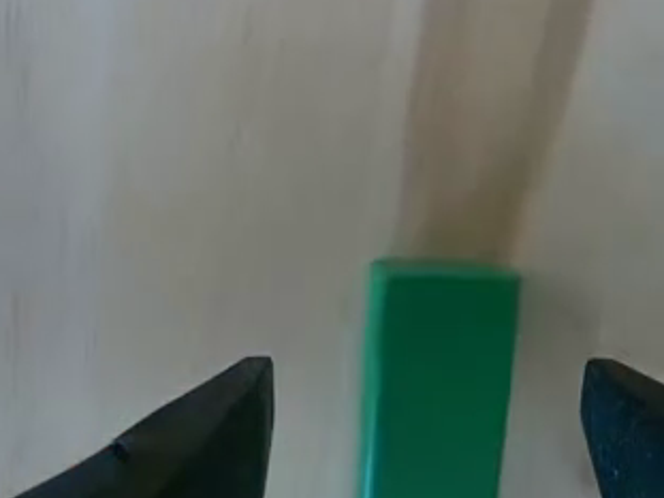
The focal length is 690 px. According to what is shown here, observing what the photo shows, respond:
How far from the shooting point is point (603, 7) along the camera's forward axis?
0.120 m

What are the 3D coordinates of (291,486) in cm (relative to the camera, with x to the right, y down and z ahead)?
(-0.8, 4.5, 13.1)

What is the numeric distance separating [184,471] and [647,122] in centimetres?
10.2

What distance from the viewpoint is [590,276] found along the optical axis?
0.418 ft

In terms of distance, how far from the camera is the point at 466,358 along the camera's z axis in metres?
0.117

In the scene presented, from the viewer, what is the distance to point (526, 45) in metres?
0.121

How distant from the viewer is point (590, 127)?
0.123m

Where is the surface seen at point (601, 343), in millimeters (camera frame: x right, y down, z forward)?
(52, 18, 129)

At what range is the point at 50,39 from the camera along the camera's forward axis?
0.117 m

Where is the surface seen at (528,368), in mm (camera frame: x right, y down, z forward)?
(38, 23, 129)

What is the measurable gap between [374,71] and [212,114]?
0.029m

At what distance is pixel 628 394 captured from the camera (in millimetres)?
89

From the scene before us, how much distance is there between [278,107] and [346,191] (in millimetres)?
18

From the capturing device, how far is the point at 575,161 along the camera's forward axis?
0.407 feet

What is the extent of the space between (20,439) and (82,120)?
0.190 ft

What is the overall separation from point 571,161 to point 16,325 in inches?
4.04

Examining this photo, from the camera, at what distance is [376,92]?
0.121m
